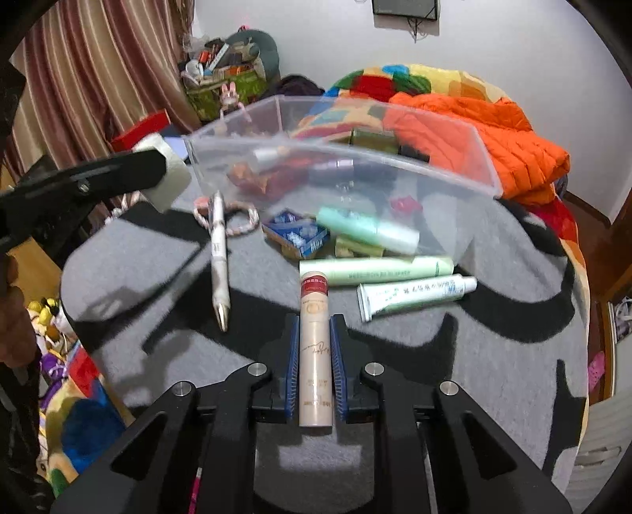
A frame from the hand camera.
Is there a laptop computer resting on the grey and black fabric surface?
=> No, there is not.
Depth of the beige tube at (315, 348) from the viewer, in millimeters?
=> It's roughly 106 millimetres from the lens.
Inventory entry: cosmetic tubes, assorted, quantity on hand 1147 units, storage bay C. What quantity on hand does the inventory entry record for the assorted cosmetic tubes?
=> 1147 units
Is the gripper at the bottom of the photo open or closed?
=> Closed on a beige tube.
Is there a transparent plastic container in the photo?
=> Yes, a transparent plastic container is on the fabric-covered surface.
